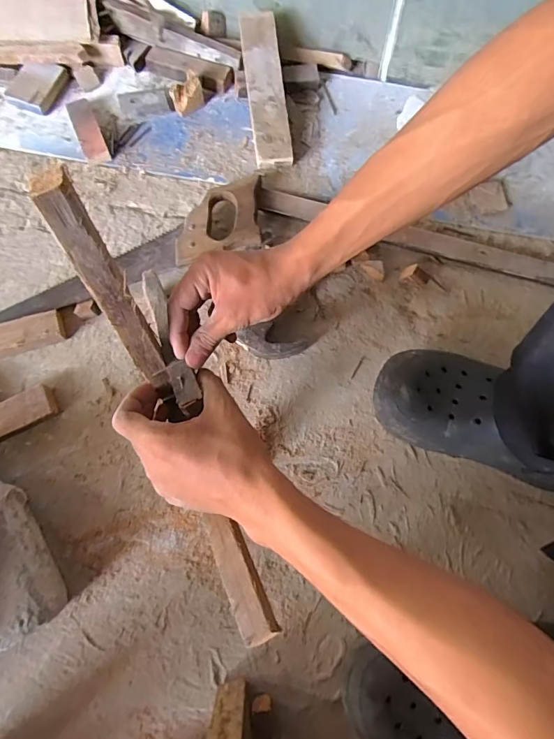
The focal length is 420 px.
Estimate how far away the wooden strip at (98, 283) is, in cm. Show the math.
Edge pixels: (42, 172), (155, 375)
Real size ≈ 17.1 cm
Size in pixels = √((155 − 42)² + (375 − 172)²) = 232 px
Depth = focal length × real size / size in pixels = 420 × 17.1 / 232 = 31.0 cm
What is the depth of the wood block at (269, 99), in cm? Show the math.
Edge pixels: (255, 13), (276, 166)
Real size ≈ 21.8 cm
Size in pixels = √((276 − 255)² + (166 − 13)²) = 154 px
Depth = focal length × real size / size in pixels = 420 × 21.8 / 154 = 59.5 cm
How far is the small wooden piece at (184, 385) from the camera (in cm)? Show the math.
Edge pixels: (176, 360), (191, 405)
Real size ≈ 4.0 cm
Size in pixels = √((191 − 176)² + (405 − 360)²) = 47 px
Depth = focal length × real size / size in pixels = 420 × 4.0 / 47 = 35.7 cm
